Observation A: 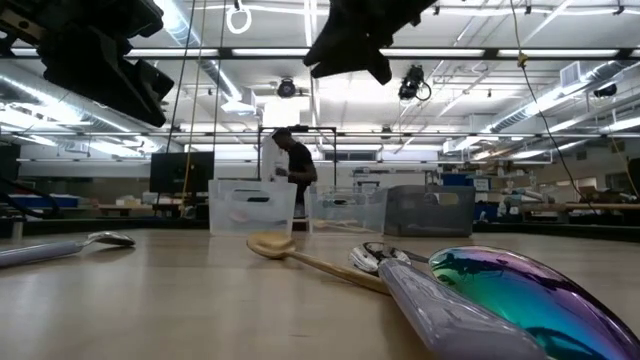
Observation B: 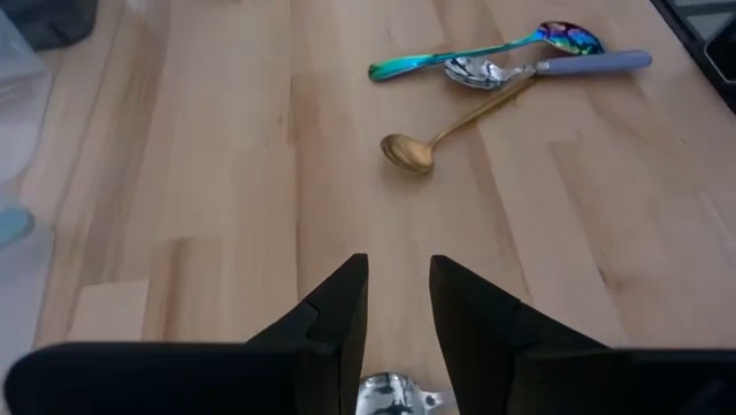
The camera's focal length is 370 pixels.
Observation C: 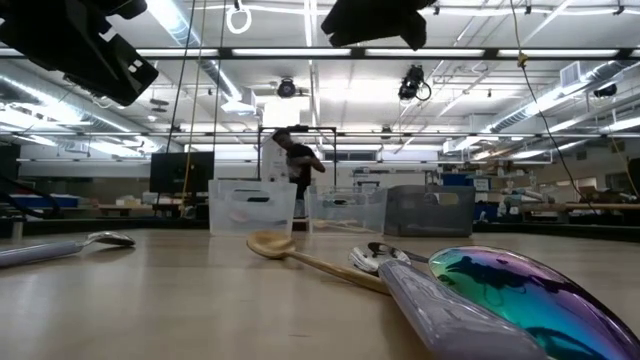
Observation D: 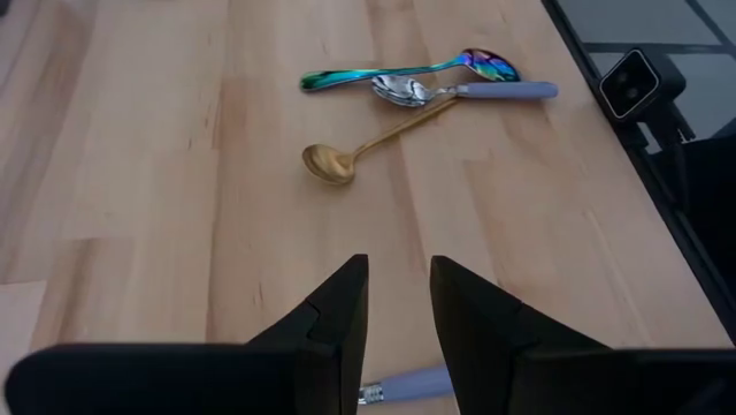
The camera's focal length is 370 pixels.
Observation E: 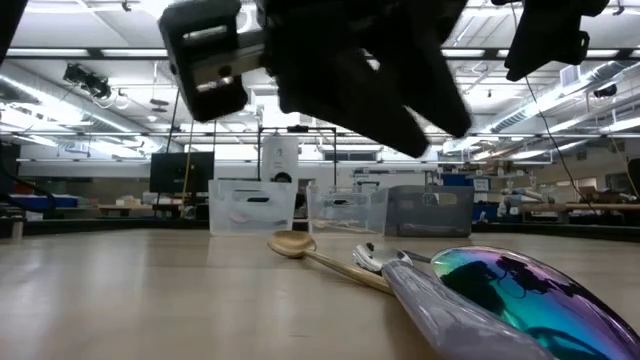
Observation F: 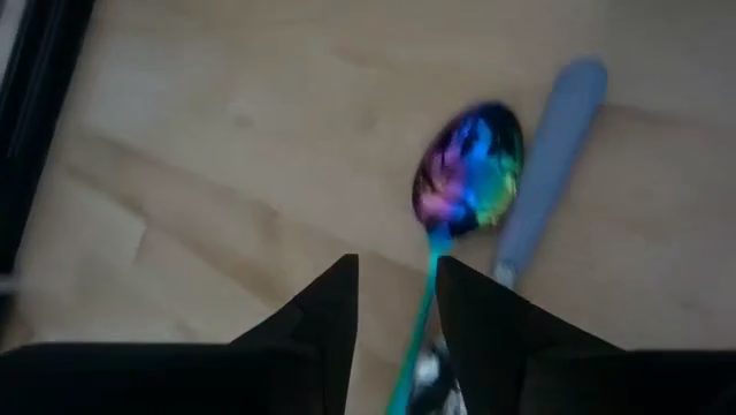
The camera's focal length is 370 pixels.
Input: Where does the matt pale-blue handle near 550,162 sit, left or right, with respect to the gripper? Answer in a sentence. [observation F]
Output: The matt pale-blue handle near 550,162 lies to the gripper's right.
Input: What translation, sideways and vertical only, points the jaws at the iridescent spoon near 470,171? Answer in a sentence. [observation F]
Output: To center the iridescent spoon near 470,171 on the tool axis, the gripper moves 1.2 inches to the right and 0.7 inches up.
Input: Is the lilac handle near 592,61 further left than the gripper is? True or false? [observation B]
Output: false
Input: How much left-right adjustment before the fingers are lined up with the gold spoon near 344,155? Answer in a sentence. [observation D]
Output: The lateral move that lines the hand up with the gold spoon near 344,155 is 1.2 inches to the left.
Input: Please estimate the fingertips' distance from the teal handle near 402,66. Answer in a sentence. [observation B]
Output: Measured at the fingertips, my distance to the teal handle near 402,66 is 9.2 inches.
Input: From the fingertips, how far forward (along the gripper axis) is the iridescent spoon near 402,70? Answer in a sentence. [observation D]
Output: Only counting the approach direction, the iridescent spoon near 402,70 is forward of the fingertip plane by 9.7 inches.
